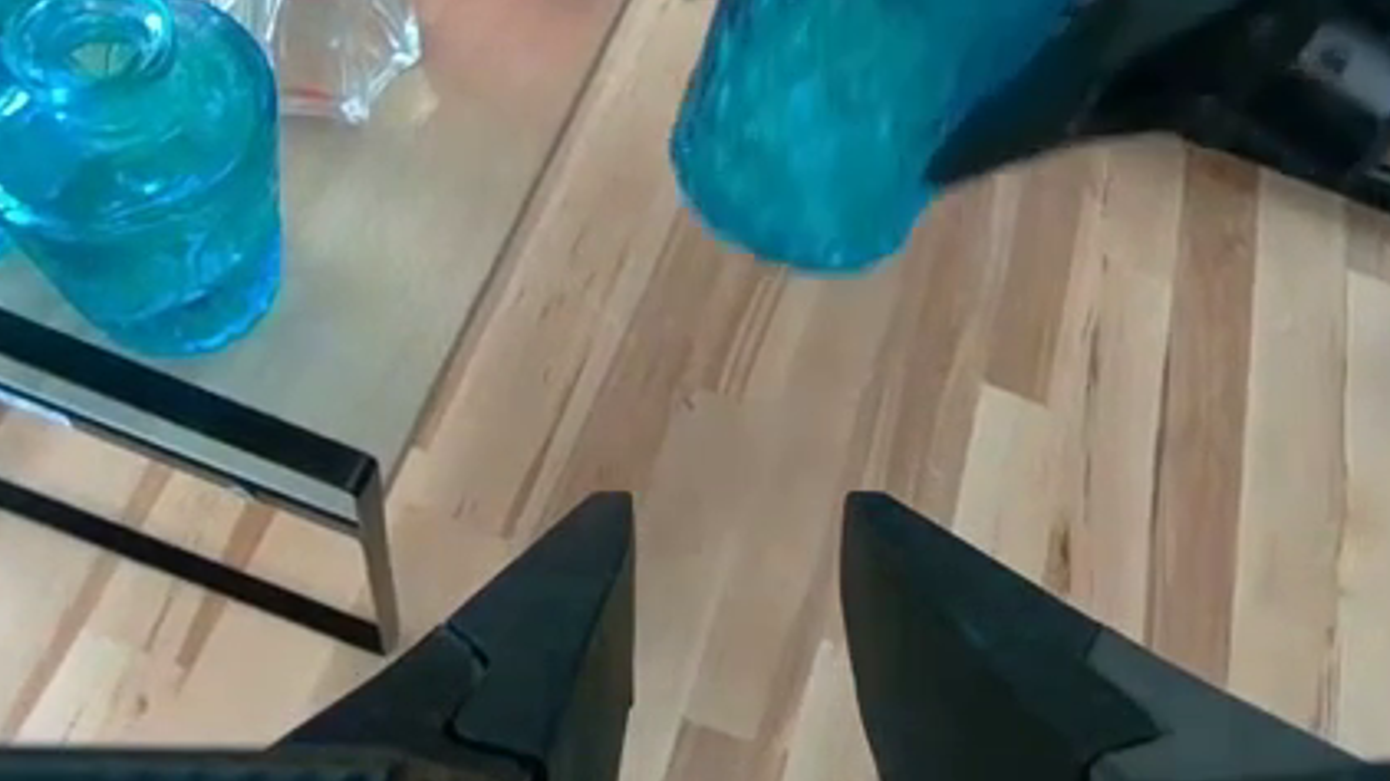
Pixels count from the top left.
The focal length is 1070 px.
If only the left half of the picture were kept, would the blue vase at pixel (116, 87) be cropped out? no
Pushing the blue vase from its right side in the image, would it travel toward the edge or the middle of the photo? the edge
